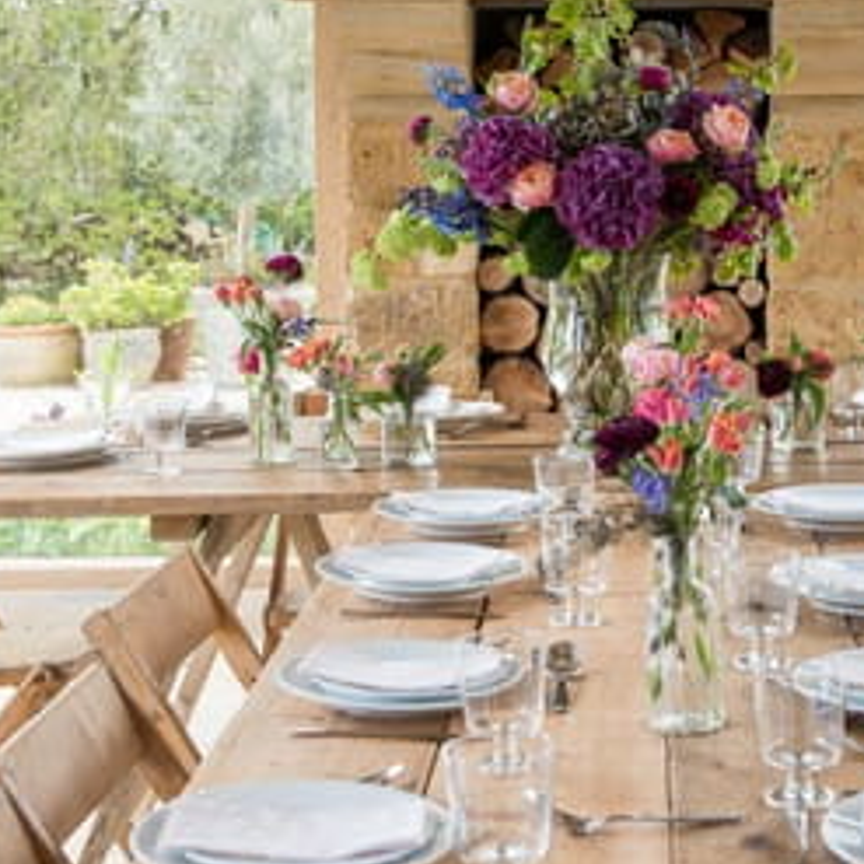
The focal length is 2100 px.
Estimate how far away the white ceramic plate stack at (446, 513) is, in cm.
315.4
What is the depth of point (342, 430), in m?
3.730
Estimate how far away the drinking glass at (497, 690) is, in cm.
188.2
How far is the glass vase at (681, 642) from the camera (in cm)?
218.4
